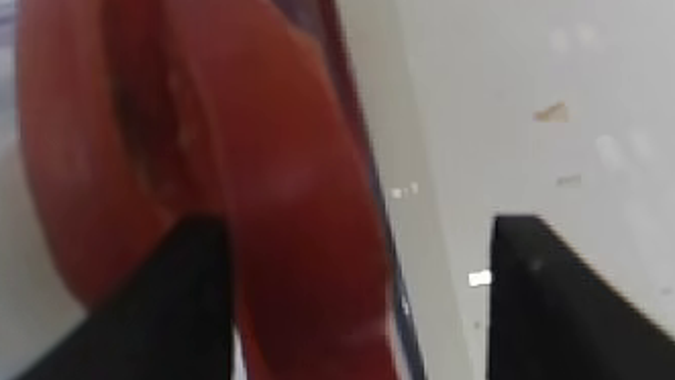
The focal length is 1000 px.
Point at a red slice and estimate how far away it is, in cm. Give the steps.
Pixel: (308, 248)
Edges: (226, 214), (367, 180)
Size in pixels = sqrt((367 - 226)^2 + (214 - 180)^2) = 145 px
Actual size: about 1.5 cm
Depth = focal length * actual size / size in pixels = 1000 * 1.5 / 145 = 10.3 cm
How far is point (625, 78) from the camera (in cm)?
17.5
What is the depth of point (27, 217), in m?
0.120
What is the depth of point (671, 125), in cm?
18.1
